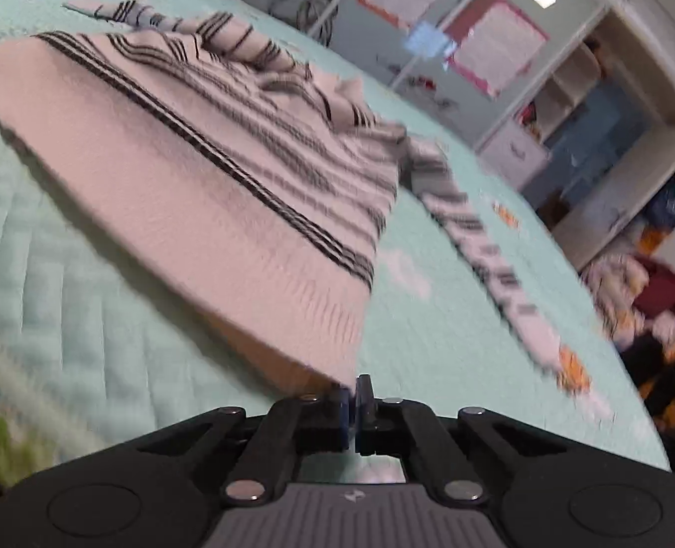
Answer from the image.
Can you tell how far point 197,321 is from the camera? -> 0.14 meters
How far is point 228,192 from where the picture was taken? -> 0.20 meters
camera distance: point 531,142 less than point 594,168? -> yes
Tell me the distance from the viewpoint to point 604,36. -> 1.78 meters
